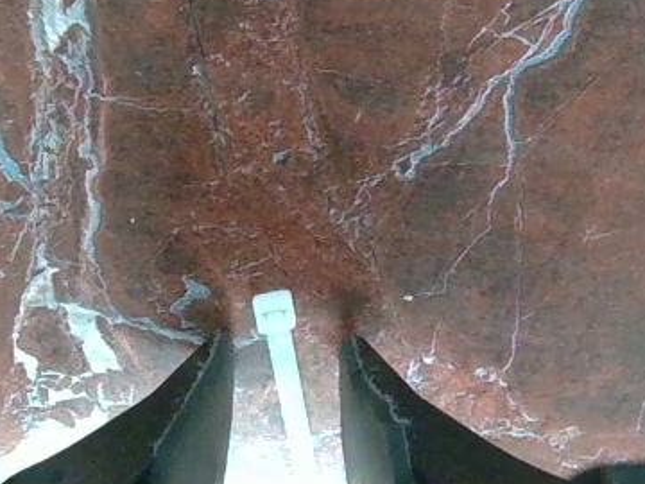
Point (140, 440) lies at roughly 8.7 cm from the camera.
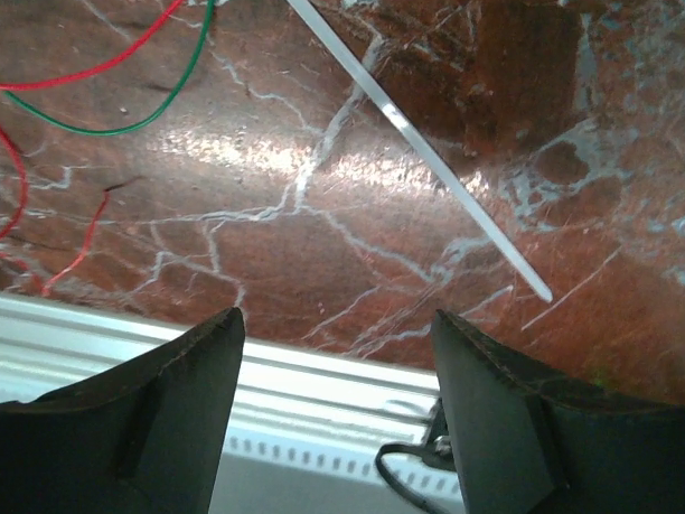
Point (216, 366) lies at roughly 11.5 cm from the camera.
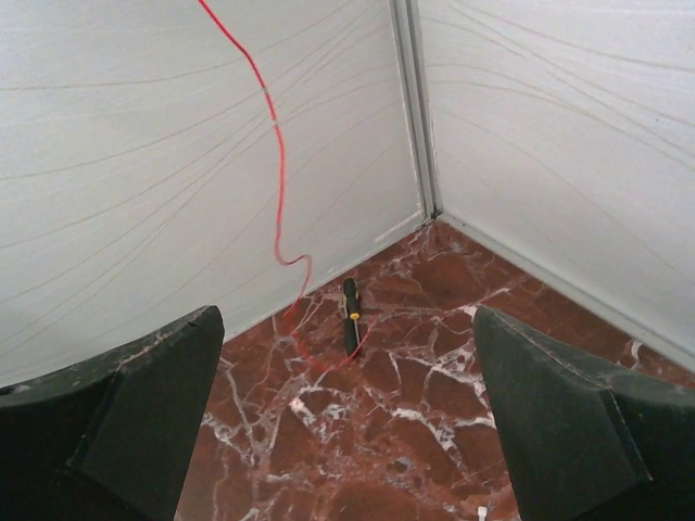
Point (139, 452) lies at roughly 9.3 cm from the camera.
